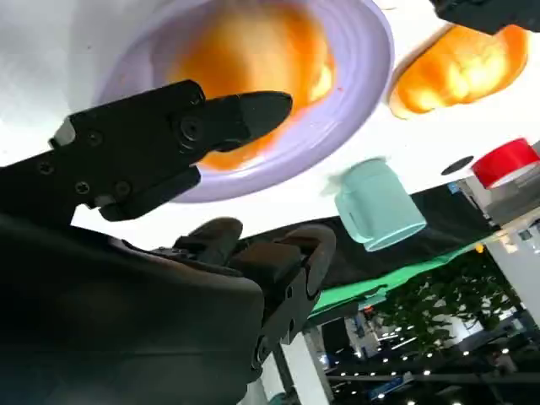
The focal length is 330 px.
Out of the lilac plate at 354,76 and the pale teal mug at 380,207, which one is the farther away?
The pale teal mug
Which is nearer to the camera, would you say: the spot at 502,245 or the spot at 354,234?
The spot at 354,234
How far is the lilac plate at 354,76 from the pale teal mug at 380,207?
18.6 cm
How far away does the spot at 483,279 sit from the point where this was shot?
340.3 cm
How far is the spot at 527,299 from where the picture was taken?
215.5 cm
Find the depth of the spot at 516,283.
217.9 cm
The spot at 13,17: less than 6 cm from camera?
No
